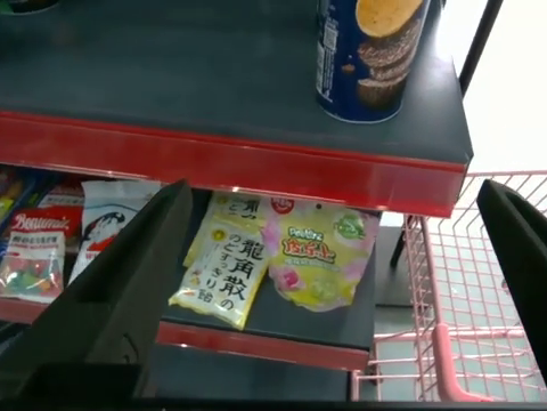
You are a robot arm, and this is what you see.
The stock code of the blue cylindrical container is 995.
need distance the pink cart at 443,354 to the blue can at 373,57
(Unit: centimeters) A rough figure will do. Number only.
30

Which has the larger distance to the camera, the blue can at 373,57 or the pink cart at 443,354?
pink cart

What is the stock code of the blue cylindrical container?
The stock code of the blue cylindrical container is 995.

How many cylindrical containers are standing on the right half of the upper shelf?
Just one

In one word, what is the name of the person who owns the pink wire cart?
Unknown

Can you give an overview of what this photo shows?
A dark shelving unit with red edges holds a blue cylindrical container on top and several colorful snack or candy bags on the level below. A pink wire cart stands to the right of the shelves. Dark gripper fingers reach in from both sides of the view.

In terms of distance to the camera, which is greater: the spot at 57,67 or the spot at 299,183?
spot at 57,67

